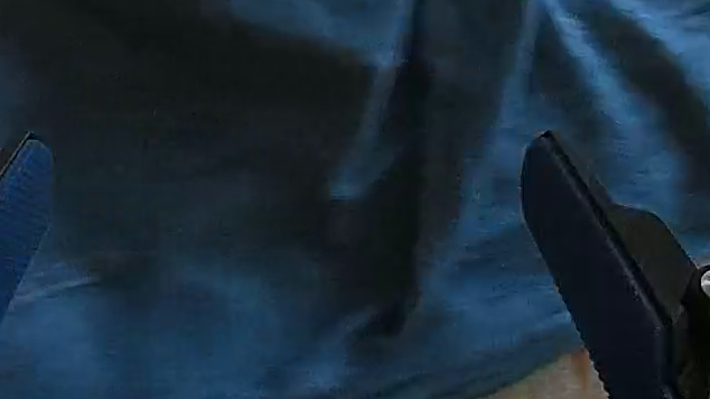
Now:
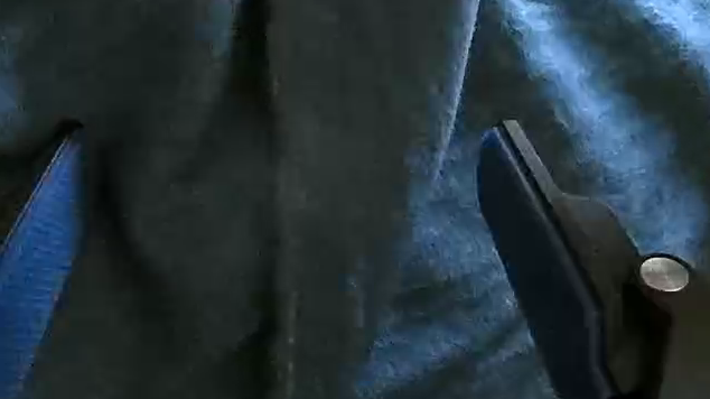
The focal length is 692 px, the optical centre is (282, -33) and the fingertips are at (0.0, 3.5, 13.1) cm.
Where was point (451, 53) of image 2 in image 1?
[513, 63]
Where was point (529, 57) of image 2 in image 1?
[561, 49]
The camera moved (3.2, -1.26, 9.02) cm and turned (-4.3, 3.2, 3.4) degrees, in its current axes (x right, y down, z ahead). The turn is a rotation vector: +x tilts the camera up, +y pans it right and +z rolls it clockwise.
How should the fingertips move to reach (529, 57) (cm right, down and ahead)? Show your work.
In image 1: (561, 49)
Lens distortion: large, but it mostly cancels out here
With the camera's turn undone = (561, 49) rotated by (4.3, -3.2, -3.4) degrees = (518, -20)
Shift in y = -20 − 57 = -77 px
Pixels from centre = -20 − (-33) = 13 px
Depth = (focal length × move down − pixels from centre × move ahead) / shift = (692 × (-1.26) − 13 × 9.02) / (-77) = (-871.92 − 117.26) / (-77) = -989.18 / (-77) = 12.8 cm
Right of the camera ≈ 4.8 cm
Down from the camera ≈ 1.8 cm
Offset = (right, down, depth) − fingertips = (4.8, 1.8, 12.8) − (0.0, 3.5, 13.1) = (4.8, -1.7, -0.3) cm
Between the fingers? maybe
